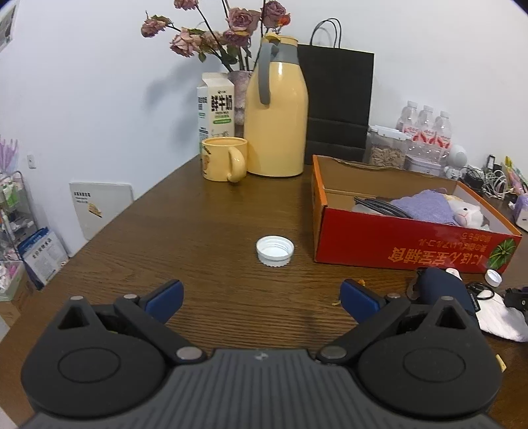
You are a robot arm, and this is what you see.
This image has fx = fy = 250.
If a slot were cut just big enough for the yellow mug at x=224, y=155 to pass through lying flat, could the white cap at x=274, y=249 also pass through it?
yes
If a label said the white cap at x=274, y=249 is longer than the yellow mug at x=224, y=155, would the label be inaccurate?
yes
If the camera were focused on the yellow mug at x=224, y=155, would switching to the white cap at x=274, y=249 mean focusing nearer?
yes
